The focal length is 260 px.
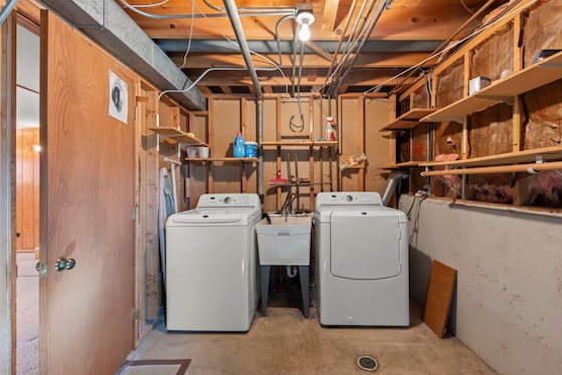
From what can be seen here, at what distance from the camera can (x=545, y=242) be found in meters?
1.29

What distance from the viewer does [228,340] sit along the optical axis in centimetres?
206

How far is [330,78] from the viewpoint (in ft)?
8.58

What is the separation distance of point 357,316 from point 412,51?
2.33 meters

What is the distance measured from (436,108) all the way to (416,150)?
58 cm

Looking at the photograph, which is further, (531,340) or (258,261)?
(258,261)

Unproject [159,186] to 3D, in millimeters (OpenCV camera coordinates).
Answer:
(-1068, -8, 2306)

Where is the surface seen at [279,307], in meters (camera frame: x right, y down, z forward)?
(0.00, 1.17, 2.53)

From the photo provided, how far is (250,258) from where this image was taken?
222 cm

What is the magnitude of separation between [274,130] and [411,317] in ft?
8.01

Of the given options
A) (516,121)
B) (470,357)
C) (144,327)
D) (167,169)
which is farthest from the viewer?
(167,169)

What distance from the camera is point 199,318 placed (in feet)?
7.00

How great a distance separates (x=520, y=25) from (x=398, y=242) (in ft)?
5.26

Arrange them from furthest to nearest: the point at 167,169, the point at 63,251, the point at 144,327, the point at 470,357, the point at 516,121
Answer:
1. the point at 167,169
2. the point at 144,327
3. the point at 470,357
4. the point at 516,121
5. the point at 63,251

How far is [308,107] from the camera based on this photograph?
3.17 metres

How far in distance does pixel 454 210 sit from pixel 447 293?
65cm

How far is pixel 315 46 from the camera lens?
205cm

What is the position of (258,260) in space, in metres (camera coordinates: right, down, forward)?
(-0.21, 0.71, 2.50)

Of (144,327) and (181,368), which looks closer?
(181,368)

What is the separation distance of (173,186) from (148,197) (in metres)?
0.37

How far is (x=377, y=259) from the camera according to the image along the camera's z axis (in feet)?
6.86

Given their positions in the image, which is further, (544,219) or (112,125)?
(112,125)

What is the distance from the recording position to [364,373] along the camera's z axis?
1.67 m
